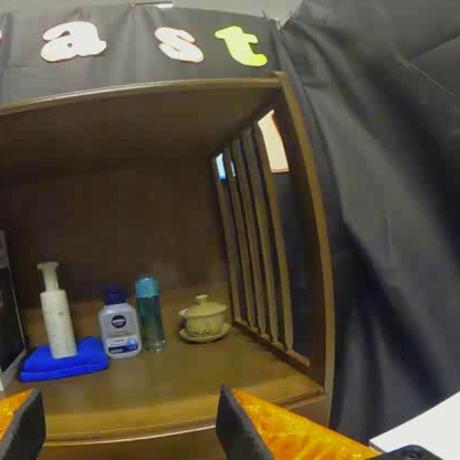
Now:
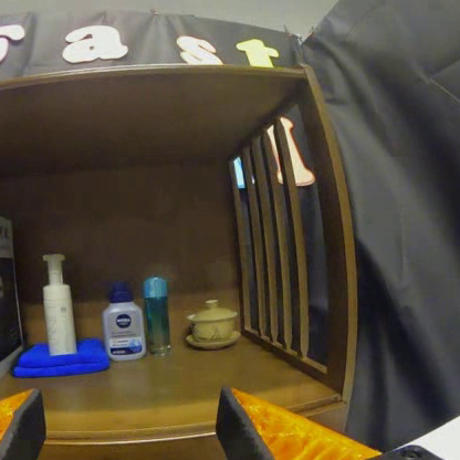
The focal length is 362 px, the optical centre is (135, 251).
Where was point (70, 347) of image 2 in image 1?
[70, 349]
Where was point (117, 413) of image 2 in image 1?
[120, 411]
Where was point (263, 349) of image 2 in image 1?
[252, 341]
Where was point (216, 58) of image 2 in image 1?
[195, 47]
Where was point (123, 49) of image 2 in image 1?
[101, 44]
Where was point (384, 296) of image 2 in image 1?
[371, 278]
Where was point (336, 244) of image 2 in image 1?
[312, 241]
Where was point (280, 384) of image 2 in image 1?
[269, 376]
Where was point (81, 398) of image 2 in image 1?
[84, 398]
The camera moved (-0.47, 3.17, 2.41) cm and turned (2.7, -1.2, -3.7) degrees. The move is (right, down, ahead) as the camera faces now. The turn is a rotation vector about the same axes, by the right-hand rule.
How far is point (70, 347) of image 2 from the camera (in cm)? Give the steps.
In image 1: (70, 349)
Lens distortion: too large to triangulate
Estimated depth ≈ 52.6 cm
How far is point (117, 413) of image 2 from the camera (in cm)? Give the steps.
In image 1: (120, 411)
Lens distortion: too large to triangulate
Estimated depth ≈ 33.8 cm
